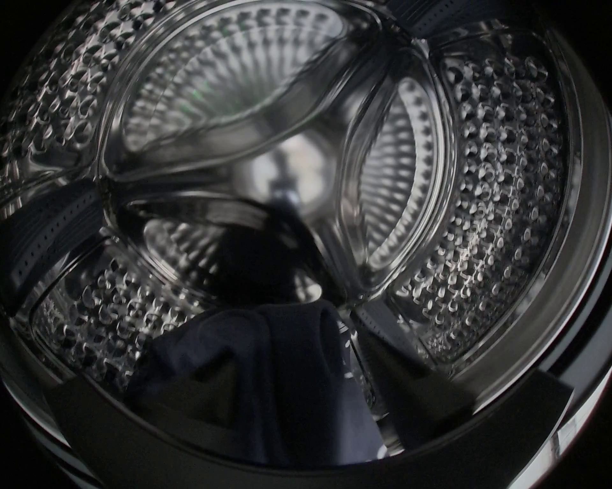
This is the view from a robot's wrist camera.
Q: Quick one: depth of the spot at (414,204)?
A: Approximately 23.0 cm.
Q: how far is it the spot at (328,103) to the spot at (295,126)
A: Best guess: 4.0 cm.
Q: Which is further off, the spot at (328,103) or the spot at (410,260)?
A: It's the spot at (410,260).
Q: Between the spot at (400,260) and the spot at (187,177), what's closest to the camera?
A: Closer: the spot at (187,177)
